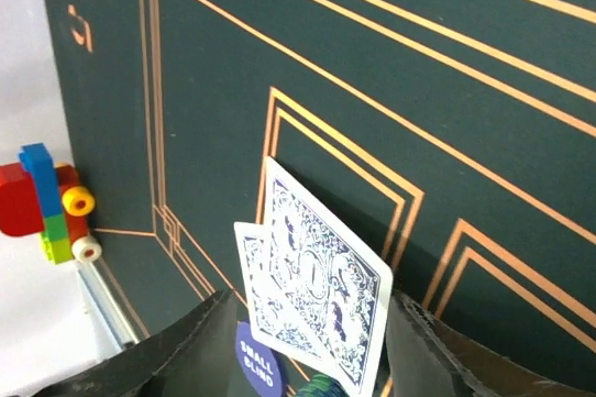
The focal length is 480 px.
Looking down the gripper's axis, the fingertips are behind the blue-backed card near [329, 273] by 32 millimetres.
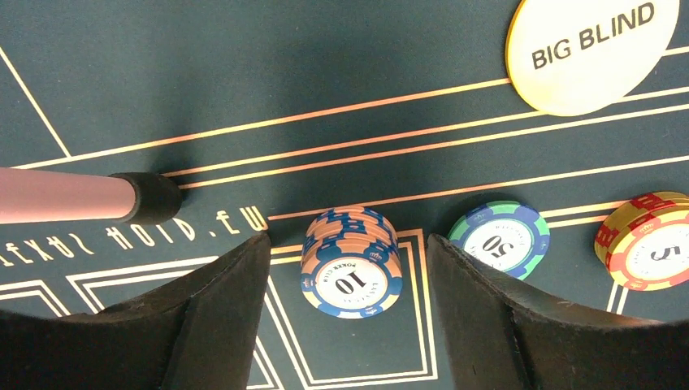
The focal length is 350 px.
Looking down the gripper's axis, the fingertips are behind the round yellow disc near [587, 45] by 24 millimetres.
